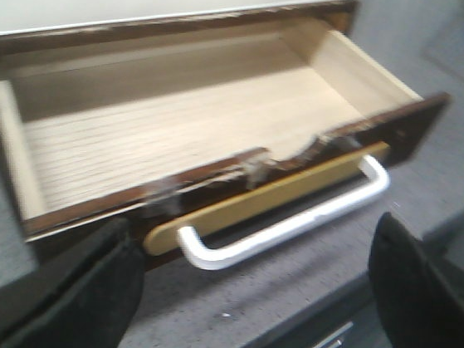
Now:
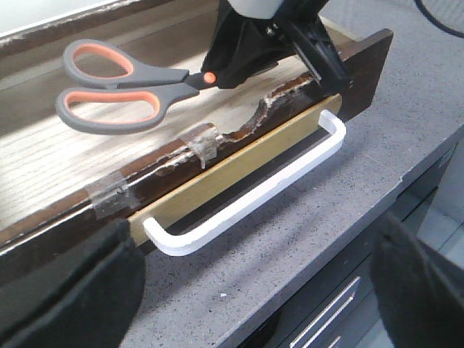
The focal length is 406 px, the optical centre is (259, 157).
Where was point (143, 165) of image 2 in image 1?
[197, 175]
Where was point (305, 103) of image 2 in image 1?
[352, 146]
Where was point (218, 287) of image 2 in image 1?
[223, 306]
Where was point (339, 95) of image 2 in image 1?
[387, 146]
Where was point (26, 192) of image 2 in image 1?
[70, 173]
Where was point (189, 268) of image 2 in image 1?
[198, 281]
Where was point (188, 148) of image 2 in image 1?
[241, 167]
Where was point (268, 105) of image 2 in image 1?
[324, 143]
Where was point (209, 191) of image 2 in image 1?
[247, 212]
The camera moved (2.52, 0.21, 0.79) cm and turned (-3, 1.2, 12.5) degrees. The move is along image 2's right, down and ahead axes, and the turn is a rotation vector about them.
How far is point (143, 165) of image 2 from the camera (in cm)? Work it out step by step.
Same point in image 1: (197, 175)
Lens distortion: small
With the camera's turn undone = (197, 175) rotated by (3, -1.2, -12.5) degrees = (192, 168)
Shift in x = 192 - 143 = 49 px
Pixels from centre = 192 - 259 = -67 px
Depth = (focal length * move right - pixels from centre * move ahead) / shift = (406 * 2.52 - (-67) * 0.79) / 49 = (1023.12 - (-52.93)) / 49 = 1076.05 / 49 = 22.0 cm
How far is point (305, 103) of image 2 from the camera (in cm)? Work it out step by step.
Same point in image 1: (352, 146)
Lens distortion: small
With the camera's turn undone = (352, 146) rotated by (3, -1.2, -12.5) degrees = (337, 106)
Shift in x = 337 - 305 = 32 px
Pixels from centre = 337 - 259 = 78 px
Depth = (focal length * move right - pixels from centre * move ahead) / shift = (406 * 2.52 - 78 * 0.79) / 32 = (1023.12 - 61.62) / 32 = 961.5 / 32 = 30.0 cm
